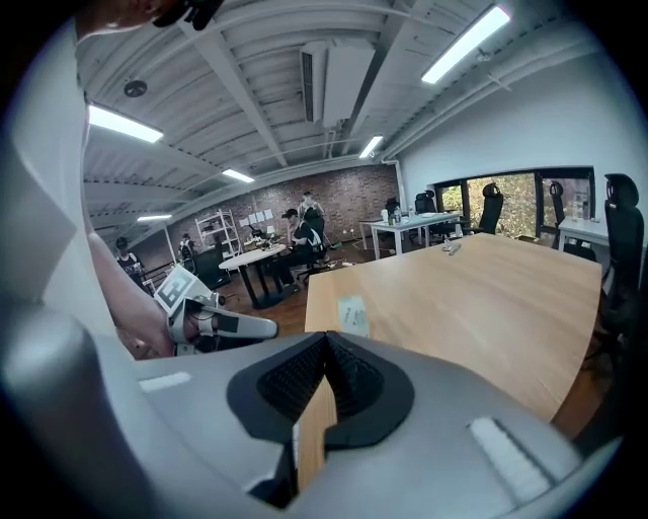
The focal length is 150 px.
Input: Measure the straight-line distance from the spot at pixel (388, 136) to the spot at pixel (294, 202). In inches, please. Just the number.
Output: 126.6
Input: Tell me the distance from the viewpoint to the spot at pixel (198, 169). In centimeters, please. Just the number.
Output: 252.7
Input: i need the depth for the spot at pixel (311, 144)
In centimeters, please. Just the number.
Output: 325.1
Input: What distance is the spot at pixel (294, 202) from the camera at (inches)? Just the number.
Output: 171.1
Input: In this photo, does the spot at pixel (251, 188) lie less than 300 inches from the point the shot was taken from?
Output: yes
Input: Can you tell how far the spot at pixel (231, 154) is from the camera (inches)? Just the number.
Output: 107.7
